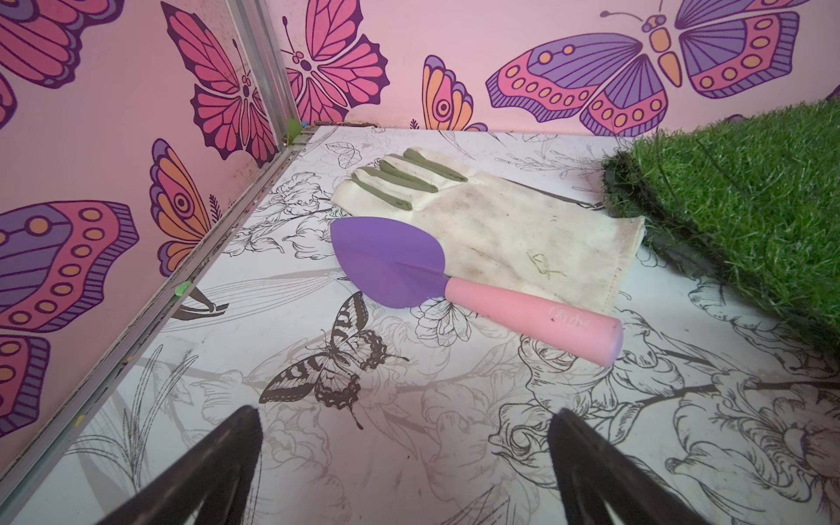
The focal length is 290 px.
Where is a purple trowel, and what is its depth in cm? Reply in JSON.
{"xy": [392, 259], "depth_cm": 22.9}
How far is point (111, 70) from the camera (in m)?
0.25
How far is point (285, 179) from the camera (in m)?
0.33
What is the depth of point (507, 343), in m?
0.19
